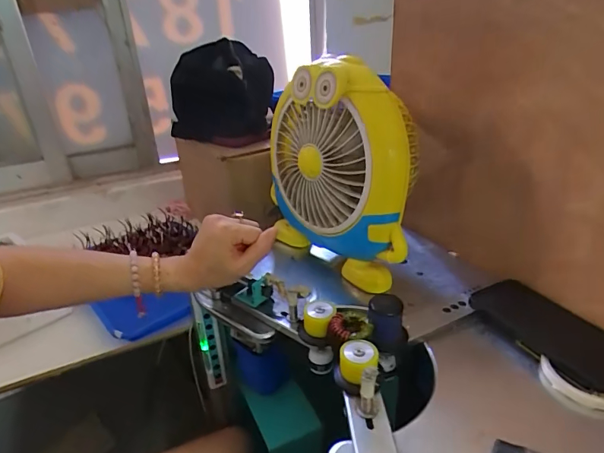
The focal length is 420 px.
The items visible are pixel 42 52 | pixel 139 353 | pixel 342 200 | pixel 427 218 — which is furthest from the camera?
pixel 139 353

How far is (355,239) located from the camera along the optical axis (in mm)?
551

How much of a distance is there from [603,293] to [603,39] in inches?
15.02

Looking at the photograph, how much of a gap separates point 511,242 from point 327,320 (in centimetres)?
28.0

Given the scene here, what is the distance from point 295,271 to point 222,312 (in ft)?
0.450

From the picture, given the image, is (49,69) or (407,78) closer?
(407,78)

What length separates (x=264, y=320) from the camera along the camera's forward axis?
1.657ft

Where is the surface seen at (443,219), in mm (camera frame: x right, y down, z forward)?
(225, -11, 676)

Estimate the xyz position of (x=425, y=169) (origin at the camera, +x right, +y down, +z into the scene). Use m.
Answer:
(0.187, -0.087, 0.644)

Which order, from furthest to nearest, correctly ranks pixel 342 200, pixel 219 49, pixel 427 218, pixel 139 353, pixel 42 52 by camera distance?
pixel 139 353
pixel 42 52
pixel 219 49
pixel 427 218
pixel 342 200

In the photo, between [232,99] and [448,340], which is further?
[232,99]

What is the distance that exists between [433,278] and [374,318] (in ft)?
0.581

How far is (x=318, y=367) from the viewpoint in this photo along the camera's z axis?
1.570 feet

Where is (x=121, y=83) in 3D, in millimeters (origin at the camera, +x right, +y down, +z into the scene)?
(-433, -343, 1015)

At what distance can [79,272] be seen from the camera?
472 millimetres

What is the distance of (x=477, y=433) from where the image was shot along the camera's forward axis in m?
0.368

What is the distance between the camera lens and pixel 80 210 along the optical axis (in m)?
1.051

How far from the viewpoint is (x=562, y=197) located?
480mm

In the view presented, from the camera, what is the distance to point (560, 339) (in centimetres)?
44.0

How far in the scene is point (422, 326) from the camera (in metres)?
0.475

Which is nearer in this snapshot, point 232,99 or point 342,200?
point 342,200

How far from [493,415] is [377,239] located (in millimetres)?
224

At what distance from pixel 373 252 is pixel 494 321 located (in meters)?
0.160
